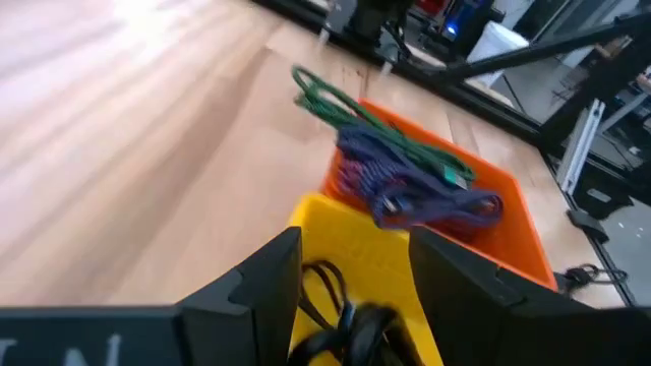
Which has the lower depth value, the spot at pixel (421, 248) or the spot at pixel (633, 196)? The spot at pixel (421, 248)
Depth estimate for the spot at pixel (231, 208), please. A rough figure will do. 9 inches
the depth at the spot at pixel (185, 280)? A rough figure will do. 7 inches
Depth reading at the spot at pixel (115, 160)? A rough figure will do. 9 inches
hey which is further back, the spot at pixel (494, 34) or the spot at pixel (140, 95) The spot at pixel (494, 34)
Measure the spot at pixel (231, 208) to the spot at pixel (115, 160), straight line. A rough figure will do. 3 inches
